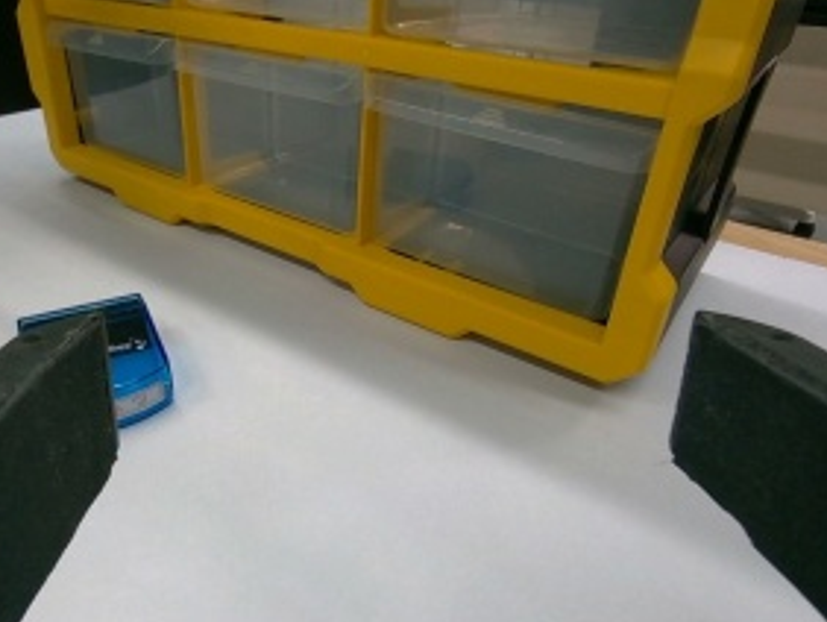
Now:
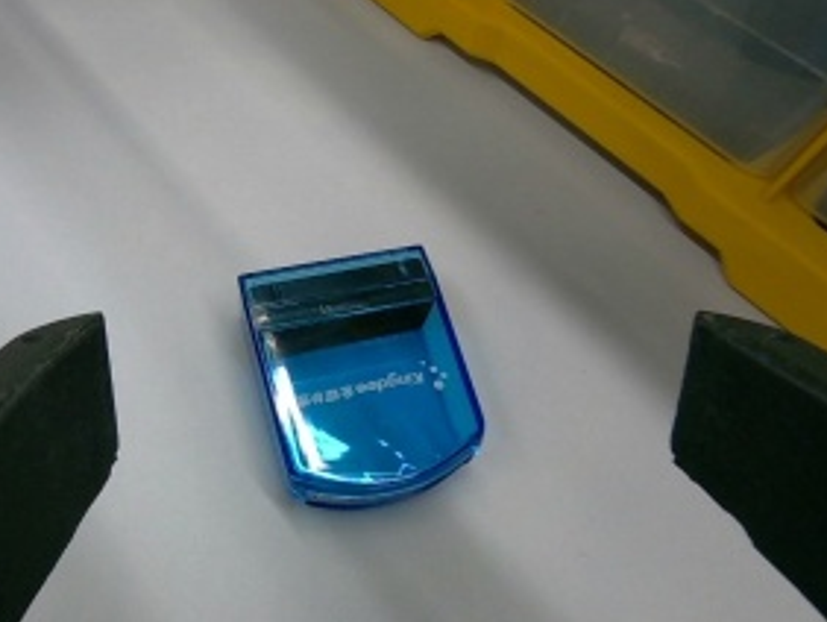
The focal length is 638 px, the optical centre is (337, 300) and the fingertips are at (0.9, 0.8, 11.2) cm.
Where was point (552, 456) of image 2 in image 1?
[235, 393]
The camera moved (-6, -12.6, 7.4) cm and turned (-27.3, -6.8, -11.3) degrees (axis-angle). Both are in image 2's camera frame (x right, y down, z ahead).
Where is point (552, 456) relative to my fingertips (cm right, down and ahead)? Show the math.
In image 1: (235, 393)
Lens distortion: small
Without the rotation = (235, 393) rotated by (27.3, 6.8, 11.3) degrees = (324, 67)
Parallax in y = 67 - 456 = -389 px
Pixels from centre = 67 - 300 = -233 px
Depth = (focal length · move down - pixels from centre · move ahead) / parallax = (638 · (-12.6) - (-233) · 7.4) / (-389) = (-8038.8 - (-1724.2)) / (-389) = -6314.6 / (-389) = 16.2 cm
Right of the camera = (x - centre x) · depth / focal length = (552 - 337) · 16.2 / 638 = 5.5 cm
Down from the camera = (y - centre y) · depth / focal length = (456 - 300) · 16.2 / 638 = 4.0 cm
Offset = (right, down, depth) - fingertips = (5.5, 4.0, 16.2) - (0.9, 0.8, 11.2) = (4.6, 3.2, 5.0) cm
Between the fingers? no
